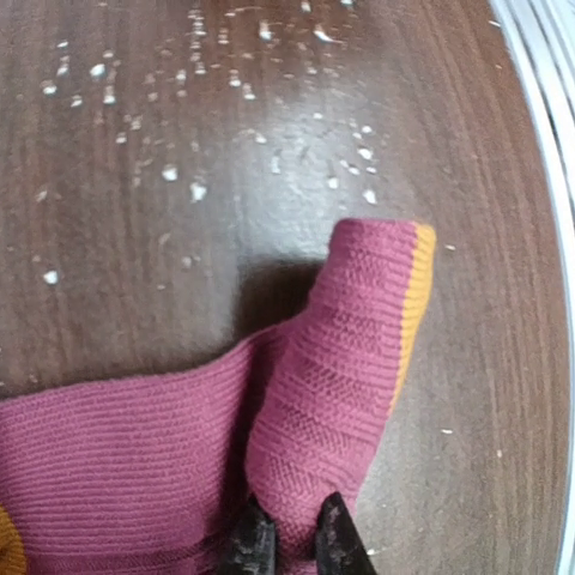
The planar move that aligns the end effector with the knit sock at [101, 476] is 0.045 m left and 0.016 m up.
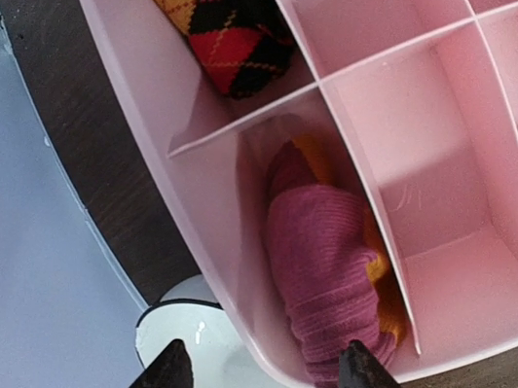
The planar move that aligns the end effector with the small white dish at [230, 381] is 0.022 m left and 0.103 m down.
